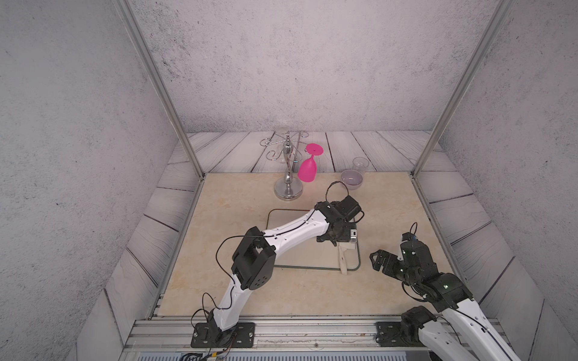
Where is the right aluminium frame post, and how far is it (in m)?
(470, 81), 0.877 m
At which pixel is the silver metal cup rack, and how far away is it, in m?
(289, 187), 1.152 m
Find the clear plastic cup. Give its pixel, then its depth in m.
(361, 163), 1.217 m
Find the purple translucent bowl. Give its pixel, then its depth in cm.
(351, 179), 116.7 cm
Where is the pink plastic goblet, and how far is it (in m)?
(307, 172), 1.035 m
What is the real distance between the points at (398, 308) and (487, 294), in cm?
33.0
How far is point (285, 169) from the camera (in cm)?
109.9
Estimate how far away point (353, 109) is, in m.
0.99
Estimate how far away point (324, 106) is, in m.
0.99
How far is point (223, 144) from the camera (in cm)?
113.6
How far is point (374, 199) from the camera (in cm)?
113.8
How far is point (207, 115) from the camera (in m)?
1.02
